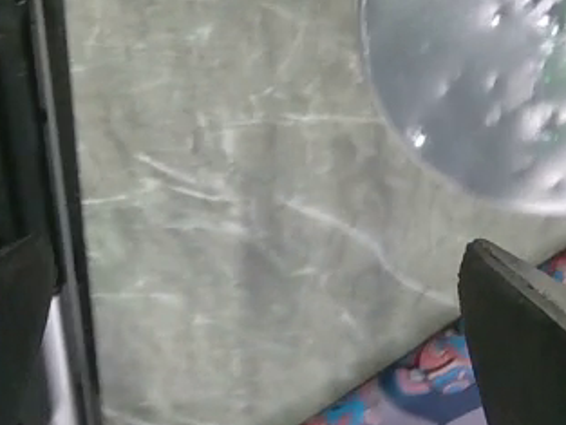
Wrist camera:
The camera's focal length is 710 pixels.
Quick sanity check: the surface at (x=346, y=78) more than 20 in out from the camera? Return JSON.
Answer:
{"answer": false}
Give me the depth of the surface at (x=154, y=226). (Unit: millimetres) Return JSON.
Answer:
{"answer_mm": 285}
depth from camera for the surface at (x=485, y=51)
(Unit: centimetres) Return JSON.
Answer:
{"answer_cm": 13.3}
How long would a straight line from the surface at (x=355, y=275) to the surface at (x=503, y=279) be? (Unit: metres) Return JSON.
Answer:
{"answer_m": 0.167}
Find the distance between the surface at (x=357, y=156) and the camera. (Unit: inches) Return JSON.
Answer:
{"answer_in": 10.2}
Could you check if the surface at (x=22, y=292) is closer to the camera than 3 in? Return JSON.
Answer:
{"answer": false}
